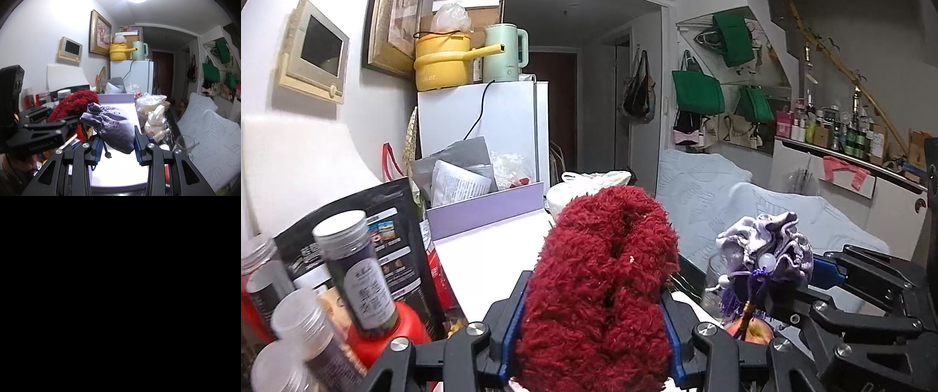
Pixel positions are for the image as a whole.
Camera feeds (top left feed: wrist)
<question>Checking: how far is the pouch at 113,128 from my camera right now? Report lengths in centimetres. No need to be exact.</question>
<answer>9</answer>
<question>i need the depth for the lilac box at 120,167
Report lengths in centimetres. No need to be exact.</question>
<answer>30</answer>
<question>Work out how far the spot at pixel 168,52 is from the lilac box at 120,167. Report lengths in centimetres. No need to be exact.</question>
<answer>407</answer>
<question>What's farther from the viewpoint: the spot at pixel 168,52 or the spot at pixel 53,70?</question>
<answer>spot at pixel 168,52</answer>
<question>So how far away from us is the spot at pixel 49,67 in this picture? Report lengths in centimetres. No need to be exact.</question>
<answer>40</answer>
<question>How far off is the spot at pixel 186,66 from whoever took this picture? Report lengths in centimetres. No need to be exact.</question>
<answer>220</answer>
